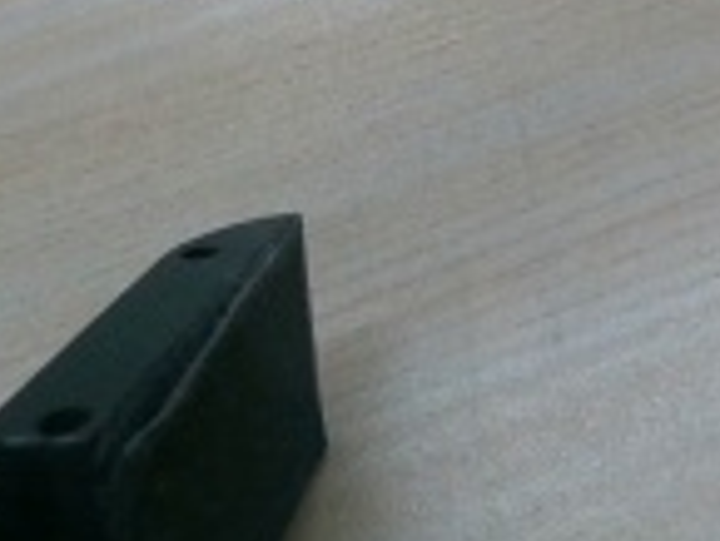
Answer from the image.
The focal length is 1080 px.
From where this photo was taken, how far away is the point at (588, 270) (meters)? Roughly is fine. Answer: I'd estimate 0.11 m.
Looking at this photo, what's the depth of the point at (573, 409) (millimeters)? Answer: It's roughly 107 mm from the lens.
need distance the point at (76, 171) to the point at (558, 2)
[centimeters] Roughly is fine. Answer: My estimate is 6 cm.
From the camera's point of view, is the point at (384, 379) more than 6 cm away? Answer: Yep.
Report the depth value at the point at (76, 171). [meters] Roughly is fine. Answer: Depth: 0.13 m.
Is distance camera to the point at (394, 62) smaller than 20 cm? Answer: Yep.
